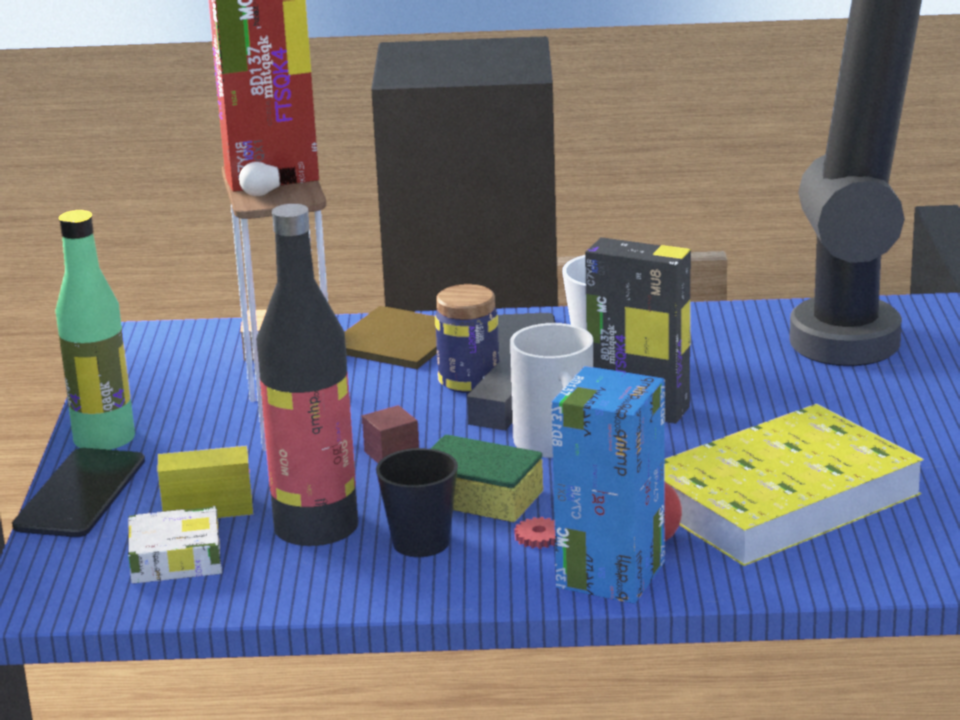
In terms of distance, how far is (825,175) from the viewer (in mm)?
2050

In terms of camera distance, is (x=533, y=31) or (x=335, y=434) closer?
(x=335, y=434)

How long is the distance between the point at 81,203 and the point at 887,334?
336.8 centimetres

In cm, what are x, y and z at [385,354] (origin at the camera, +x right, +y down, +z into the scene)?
(-9.8, -0.6, 213.7)

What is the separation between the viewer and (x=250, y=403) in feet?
6.78

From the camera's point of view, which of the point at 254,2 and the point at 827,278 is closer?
the point at 254,2

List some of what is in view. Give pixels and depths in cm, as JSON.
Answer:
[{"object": "jar", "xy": [466, 336], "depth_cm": 203.5}, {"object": "block", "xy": [389, 432], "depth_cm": 191.8}]

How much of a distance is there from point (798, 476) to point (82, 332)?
2.225 feet

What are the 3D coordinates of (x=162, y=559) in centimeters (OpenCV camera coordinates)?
(-27.1, 17.0, 175.1)

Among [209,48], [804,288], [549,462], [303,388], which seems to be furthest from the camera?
[209,48]

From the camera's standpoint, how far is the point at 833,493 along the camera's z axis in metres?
1.78

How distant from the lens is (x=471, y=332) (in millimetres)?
2033

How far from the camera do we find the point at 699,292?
4134 millimetres

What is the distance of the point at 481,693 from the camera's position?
3.12 metres

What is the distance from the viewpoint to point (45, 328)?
443.1 cm

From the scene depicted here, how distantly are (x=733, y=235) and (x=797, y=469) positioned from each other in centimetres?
298.2

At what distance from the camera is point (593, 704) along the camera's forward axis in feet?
10.12

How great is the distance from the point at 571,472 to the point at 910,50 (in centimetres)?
60.9
